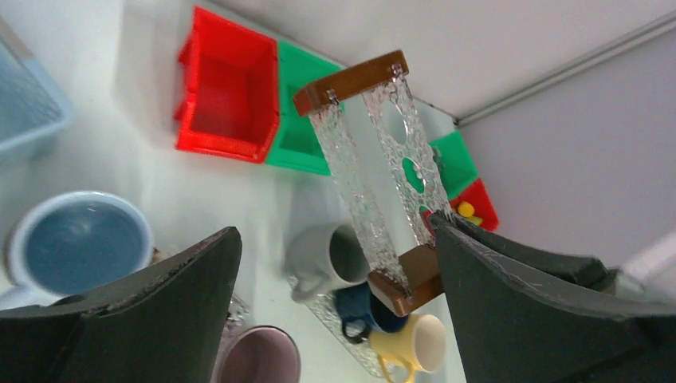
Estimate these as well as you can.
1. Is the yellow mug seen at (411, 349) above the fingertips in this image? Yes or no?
no
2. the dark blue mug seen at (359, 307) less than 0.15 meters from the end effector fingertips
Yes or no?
no
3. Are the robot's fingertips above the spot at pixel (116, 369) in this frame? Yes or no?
yes
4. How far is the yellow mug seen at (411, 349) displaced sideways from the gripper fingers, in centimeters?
right: 10.3 centimeters
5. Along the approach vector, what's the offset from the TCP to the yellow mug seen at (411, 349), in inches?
approx. 2.4 inches
